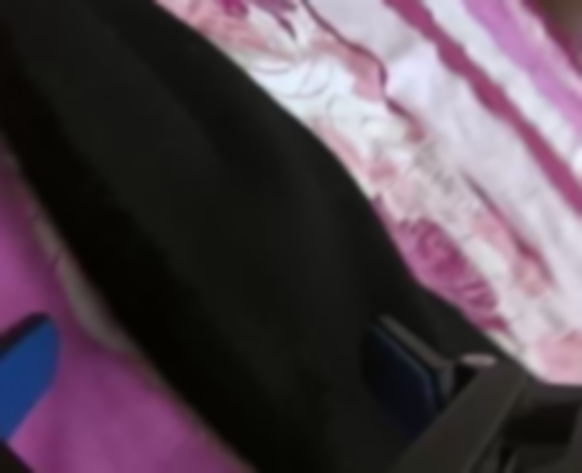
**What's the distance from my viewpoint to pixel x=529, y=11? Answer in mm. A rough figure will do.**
approx. 1569 millimeters

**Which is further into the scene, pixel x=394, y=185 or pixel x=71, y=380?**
pixel x=394, y=185

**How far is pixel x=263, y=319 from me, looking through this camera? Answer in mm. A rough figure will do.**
approx. 151 millimeters

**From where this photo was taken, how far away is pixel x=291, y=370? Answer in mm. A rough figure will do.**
approx. 149 millimeters

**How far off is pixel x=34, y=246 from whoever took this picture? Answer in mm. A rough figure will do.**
approx. 147 millimeters

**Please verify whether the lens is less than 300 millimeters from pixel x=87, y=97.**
yes

